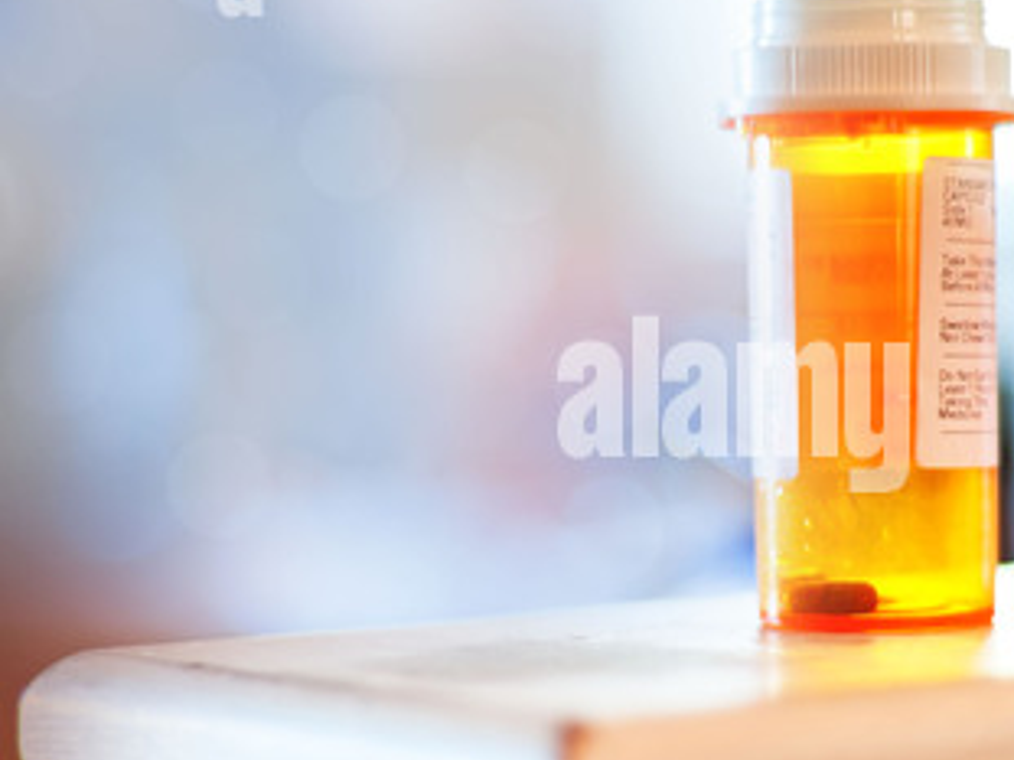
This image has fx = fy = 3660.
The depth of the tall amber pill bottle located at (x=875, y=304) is 554 mm.
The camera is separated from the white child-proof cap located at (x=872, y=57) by 550 mm.
